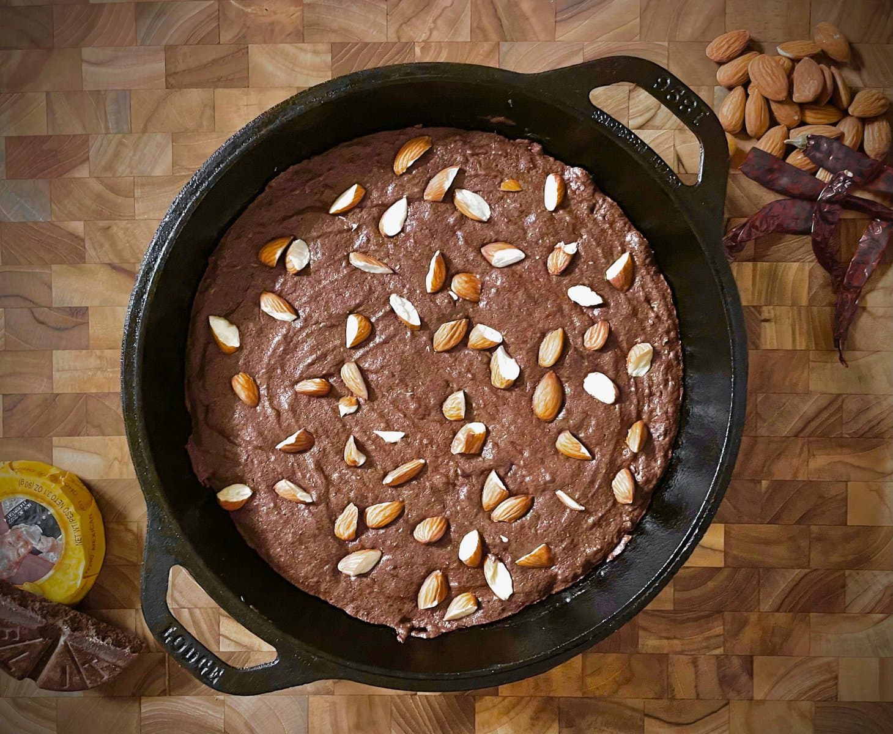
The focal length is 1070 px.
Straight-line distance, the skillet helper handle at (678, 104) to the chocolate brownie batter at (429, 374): 15.8 centimetres.
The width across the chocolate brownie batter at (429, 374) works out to 22.7 centimetres.
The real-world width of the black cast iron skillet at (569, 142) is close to 27.2 centimetres.
